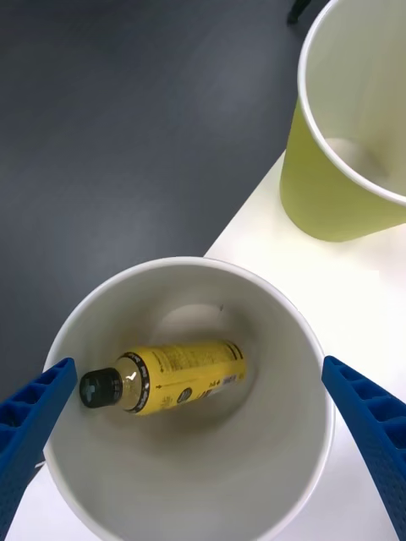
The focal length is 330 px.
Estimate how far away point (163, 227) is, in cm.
123.1
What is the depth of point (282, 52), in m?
1.309
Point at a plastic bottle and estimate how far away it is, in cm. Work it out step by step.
Location: (173, 376)
Edges: (154, 347), (170, 409)
Apparent size = √((170 - 154)² + (409 - 347)²) = 64 px
Physical size ≈ 6.1 cm
Depth = focal length · physical size / apparent size = 330 · 6.1 / 64 = 31.5 cm
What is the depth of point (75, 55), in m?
1.338
